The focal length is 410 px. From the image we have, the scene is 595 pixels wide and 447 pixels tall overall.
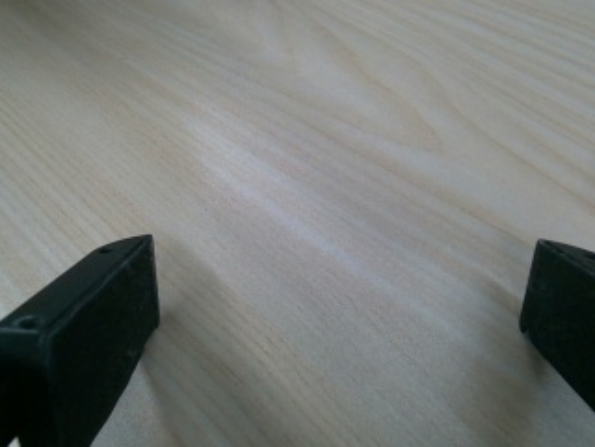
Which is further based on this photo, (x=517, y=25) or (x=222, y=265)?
(x=517, y=25)

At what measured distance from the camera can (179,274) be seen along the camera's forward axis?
0.342 ft

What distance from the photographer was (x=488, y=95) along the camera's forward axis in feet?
0.439

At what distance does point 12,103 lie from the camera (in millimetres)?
132

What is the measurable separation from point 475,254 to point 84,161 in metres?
0.115

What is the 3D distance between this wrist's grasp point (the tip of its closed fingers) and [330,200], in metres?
0.013

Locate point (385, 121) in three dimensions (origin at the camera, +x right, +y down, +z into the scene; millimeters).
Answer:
(28, -32, 128)

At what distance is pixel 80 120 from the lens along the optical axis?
0.129m

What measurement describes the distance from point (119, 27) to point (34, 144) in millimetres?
57

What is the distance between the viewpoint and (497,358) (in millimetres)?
94

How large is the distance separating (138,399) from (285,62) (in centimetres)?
11.2

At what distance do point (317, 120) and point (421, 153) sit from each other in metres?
0.034

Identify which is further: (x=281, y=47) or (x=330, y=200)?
(x=281, y=47)

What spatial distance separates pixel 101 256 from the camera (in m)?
0.074

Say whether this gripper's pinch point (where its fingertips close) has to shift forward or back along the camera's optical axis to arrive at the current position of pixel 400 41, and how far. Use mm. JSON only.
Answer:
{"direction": "forward", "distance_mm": 34}

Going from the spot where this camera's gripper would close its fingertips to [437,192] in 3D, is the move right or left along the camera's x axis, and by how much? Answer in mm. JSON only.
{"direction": "right", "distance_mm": 31}

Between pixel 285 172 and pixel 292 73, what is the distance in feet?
0.134

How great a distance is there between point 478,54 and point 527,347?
0.102 m

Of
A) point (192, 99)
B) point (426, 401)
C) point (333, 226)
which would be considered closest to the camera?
point (426, 401)

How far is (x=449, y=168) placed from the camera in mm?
120

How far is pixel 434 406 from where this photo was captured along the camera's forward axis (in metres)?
0.089

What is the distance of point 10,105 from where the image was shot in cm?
13.1

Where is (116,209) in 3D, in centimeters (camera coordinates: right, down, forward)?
(-5.1, -0.4, 11.3)

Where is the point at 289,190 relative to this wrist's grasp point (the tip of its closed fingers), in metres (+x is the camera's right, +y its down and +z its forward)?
(-0.012, -0.016, 0.004)

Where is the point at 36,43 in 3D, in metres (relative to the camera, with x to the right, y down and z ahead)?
(-0.094, -0.065, 0.145)

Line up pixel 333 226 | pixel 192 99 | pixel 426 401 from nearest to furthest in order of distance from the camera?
1. pixel 426 401
2. pixel 333 226
3. pixel 192 99
